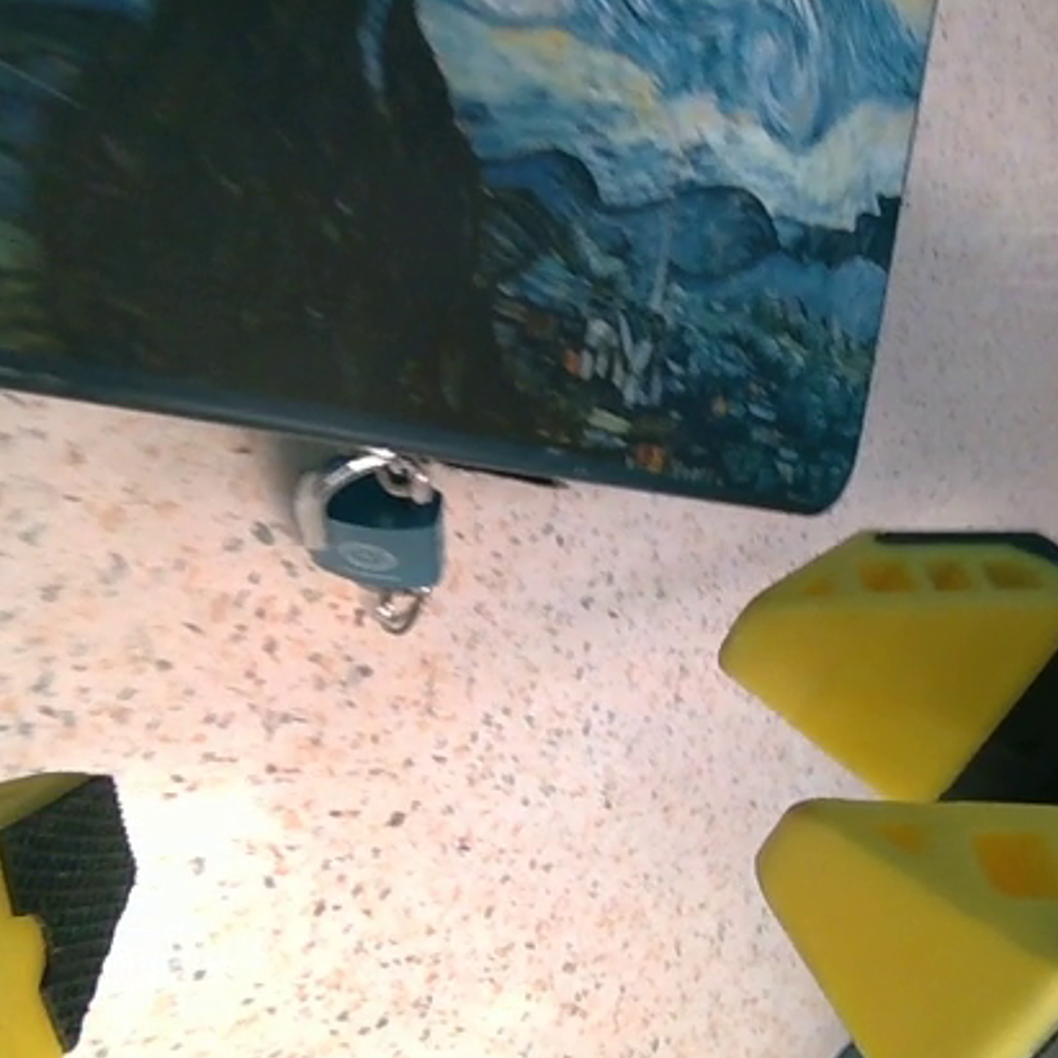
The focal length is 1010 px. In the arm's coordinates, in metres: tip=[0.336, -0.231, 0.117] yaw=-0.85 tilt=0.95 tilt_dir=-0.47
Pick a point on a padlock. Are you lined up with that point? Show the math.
Padlock: at (366, 513)
Spot straight below the gripper: (83, 610)
Offset right in the picture ≈ 0.035 m
Offset up in the picture ≈ 0.014 m
Picture right, in the arm's axes = (cos(yaw), sin(yaw)) = (cos(-0.85), sin(-0.85)) = (0.660, -0.751)
Picture up, in the arm's axes = (-sin(yaw), cos(yaw)) = (0.751, 0.660)
Move = offset right · picture right + offset up · picture up = 0.035 · (0.660, -0.751) + 0.014 · (0.751, 0.660) = (0.034, -0.017) m
Target = tip + move = (0.336, -0.231) + (0.034, -0.017) = (0.370, -0.248) m
Length of the move = √(0.034² + (-0.017)²) = 0.038 m
Lined up (within 0.02 m)? 0.038 ≥ 0.02, so no
